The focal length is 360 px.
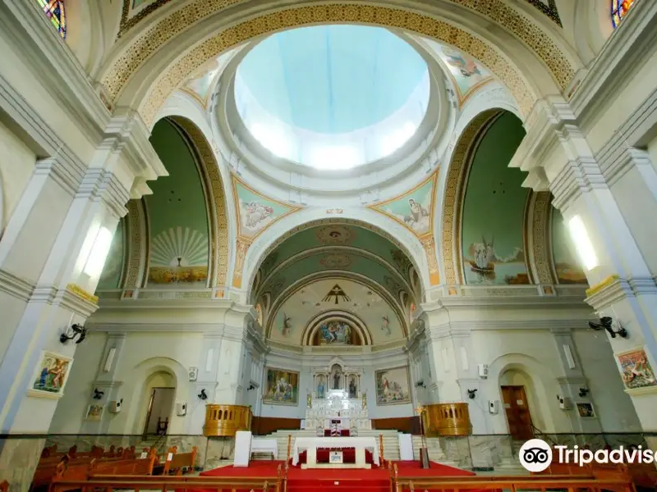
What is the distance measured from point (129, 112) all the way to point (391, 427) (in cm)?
1701

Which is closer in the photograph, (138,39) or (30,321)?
(30,321)

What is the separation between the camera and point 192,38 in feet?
20.6

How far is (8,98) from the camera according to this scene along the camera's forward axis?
3867 millimetres

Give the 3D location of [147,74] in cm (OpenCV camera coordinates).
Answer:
(-299, -285, 603)

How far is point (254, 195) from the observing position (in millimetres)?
13312

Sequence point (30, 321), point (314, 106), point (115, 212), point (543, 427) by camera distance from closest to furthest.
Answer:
point (30, 321) → point (115, 212) → point (543, 427) → point (314, 106)

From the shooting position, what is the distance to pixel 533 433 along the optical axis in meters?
10.3

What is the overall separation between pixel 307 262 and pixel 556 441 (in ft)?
39.1

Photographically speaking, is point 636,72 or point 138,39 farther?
point 138,39

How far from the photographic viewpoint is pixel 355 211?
1402cm

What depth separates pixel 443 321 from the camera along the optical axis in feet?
37.5

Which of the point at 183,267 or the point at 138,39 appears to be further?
the point at 183,267

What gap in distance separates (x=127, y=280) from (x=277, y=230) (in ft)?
17.5

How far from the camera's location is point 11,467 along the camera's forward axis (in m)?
3.58

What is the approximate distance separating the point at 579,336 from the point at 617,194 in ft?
27.3

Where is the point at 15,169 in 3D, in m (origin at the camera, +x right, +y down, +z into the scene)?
(-3.56, -0.87, 4.16)

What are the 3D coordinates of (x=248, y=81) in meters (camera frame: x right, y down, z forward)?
(-3.16, -6.51, 14.33)

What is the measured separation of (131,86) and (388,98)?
462 inches

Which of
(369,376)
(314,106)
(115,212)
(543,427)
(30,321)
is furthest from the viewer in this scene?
(369,376)

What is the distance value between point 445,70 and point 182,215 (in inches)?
366

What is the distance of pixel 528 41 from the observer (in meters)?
5.86

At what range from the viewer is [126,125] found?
537cm
